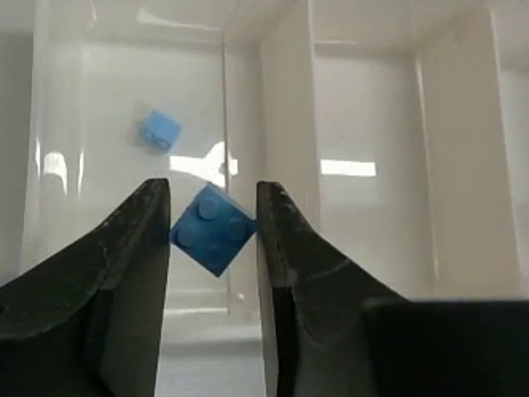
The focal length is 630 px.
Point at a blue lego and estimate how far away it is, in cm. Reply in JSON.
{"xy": [214, 228], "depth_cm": 14.8}
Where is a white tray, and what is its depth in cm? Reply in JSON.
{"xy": [489, 125], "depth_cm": 26.8}
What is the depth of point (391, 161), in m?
0.314
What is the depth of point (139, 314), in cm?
10.2
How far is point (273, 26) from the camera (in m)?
0.284
